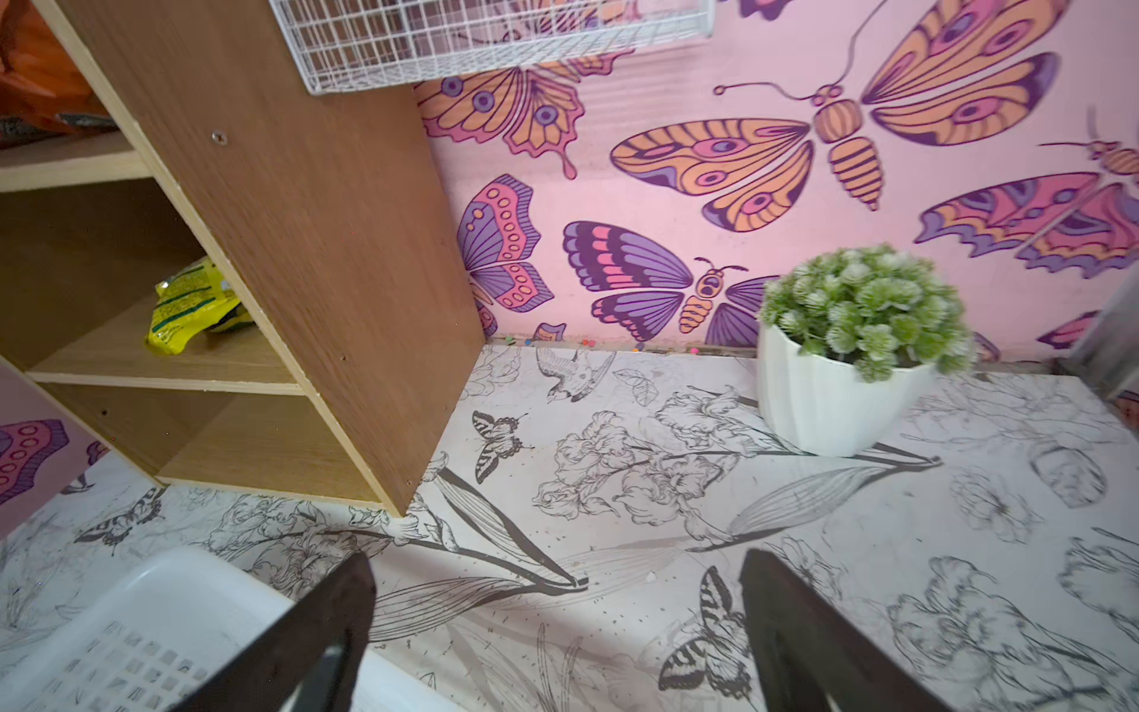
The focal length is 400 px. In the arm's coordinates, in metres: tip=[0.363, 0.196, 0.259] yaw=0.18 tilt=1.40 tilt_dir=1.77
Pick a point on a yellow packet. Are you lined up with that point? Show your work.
Yellow packet: pixel (196, 295)
Where the gripper would land if lowered vertically: below the picture
Error right in the picture ≈ -0.313 m
Error up in the picture ≈ 0.245 m
Picture right, in the arm's axes = (cos(yaw), sin(yaw)) = (cos(0.18), sin(0.18)) = (0.984, 0.179)
Picture up, in the arm's axes = (-sin(yaw), cos(yaw)) = (-0.179, 0.984)
Move = error right × picture right + error up × picture up = -0.313 × (0.984, 0.179) + 0.245 × (-0.179, 0.984) = (-0.352, 0.185) m
New position = tip + move = (0.363, 0.196) + (-0.352, 0.185) = (0.011, 0.381) m
Distance to move = √((-0.352)² + 0.185²) = 0.398 m
Lined up (within 0.02 m)? 0.398 ≥ 0.02, so no
